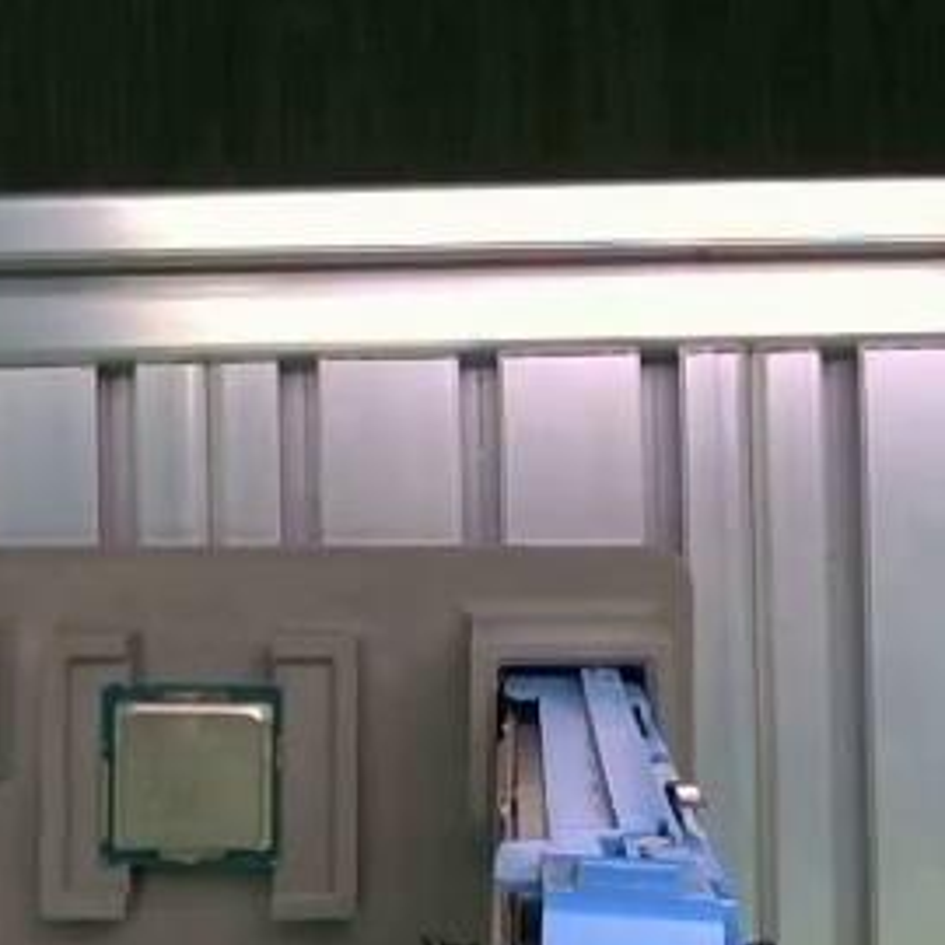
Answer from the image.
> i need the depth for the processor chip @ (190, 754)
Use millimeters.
281 mm
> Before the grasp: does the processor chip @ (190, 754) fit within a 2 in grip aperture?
yes
